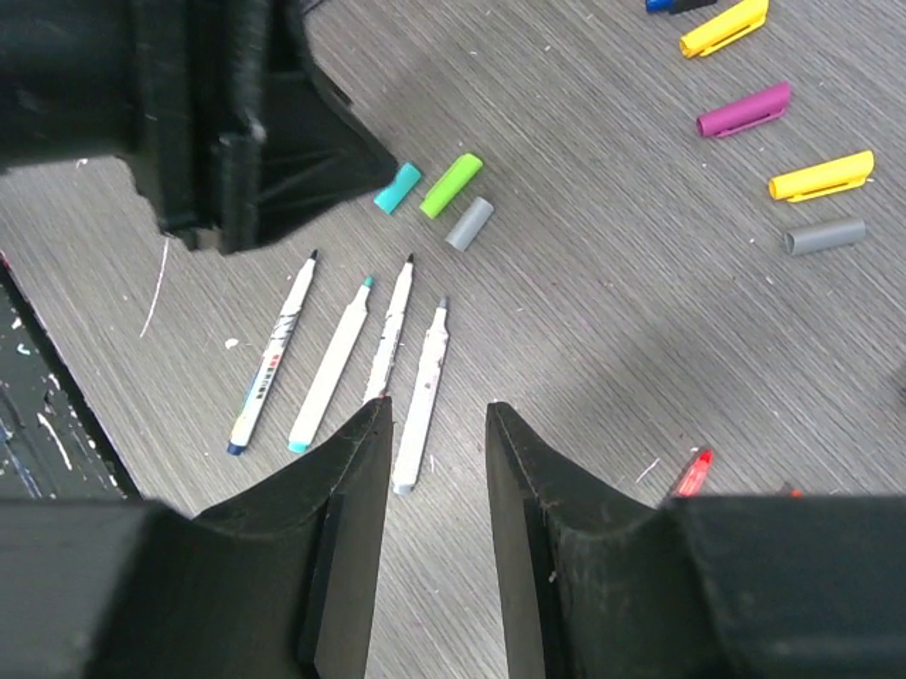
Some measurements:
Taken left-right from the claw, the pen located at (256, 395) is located 4 inches to the left.
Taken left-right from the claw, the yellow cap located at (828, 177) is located 7 inches to the right.
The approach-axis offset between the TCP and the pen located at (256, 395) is 4 inches.
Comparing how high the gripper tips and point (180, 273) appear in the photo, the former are lower.
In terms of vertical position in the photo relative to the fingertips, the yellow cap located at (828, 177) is further up.
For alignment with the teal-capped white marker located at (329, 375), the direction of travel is left.
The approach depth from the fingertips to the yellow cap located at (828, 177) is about 6 inches.
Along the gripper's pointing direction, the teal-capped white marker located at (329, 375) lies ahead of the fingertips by 4 inches.
